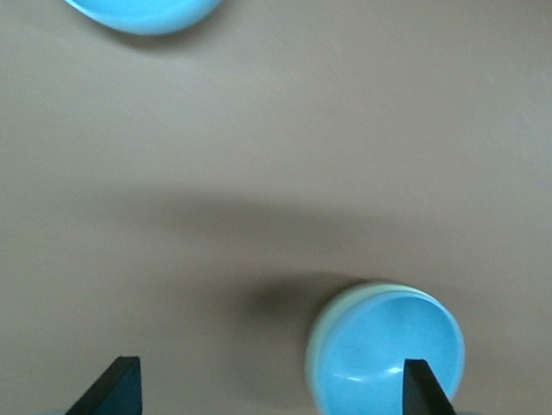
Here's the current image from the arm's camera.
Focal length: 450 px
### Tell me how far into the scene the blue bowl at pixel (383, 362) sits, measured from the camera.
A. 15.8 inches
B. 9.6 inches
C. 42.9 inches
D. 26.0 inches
A

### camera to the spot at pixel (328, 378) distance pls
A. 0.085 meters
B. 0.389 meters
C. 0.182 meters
B

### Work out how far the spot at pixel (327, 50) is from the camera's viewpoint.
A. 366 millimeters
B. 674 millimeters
A

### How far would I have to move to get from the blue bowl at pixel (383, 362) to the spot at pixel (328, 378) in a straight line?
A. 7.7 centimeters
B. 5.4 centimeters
B

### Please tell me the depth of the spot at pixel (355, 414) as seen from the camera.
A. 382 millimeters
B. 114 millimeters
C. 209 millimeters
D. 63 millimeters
A

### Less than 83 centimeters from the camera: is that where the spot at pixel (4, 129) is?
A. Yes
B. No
A

